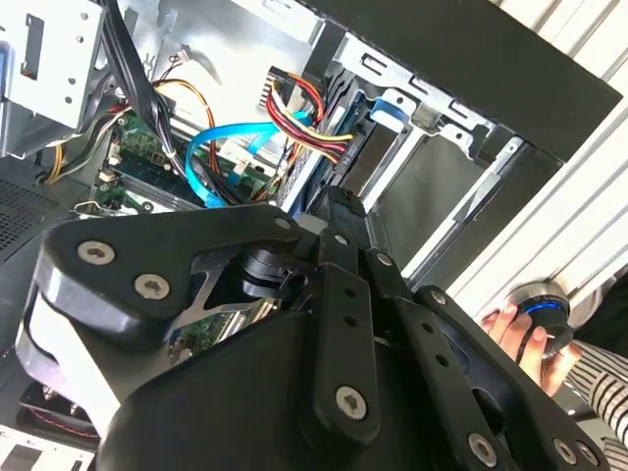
1. Distance of the spot at pixel <554, 323> relative to the spot at pixel <478, 252>, in cm? Leave out the unit.
27.9
2. camera distance: the spot at pixel <219, 372> less than the spot at pixel <478, 252>?
yes
3. The spot at pixel <122, 106> and the spot at pixel <38, 26>: which of them is farther from the lens?
spot at pixel <122, 106>
4. Which has the lower depth value, the spot at pixel <554, 323> or the spot at pixel <493, 169>?
spot at pixel <493, 169>
5. Tell me the distance from the viewpoint to the spot at pixel <146, 187>. Give it in cm. Leave out the unit.
34.1
6. Please compute the straight-line distance between the spot at pixel <122, 106> and the spot at pixel <146, 187>. Give it in cm. Leave out the unit.
6.9
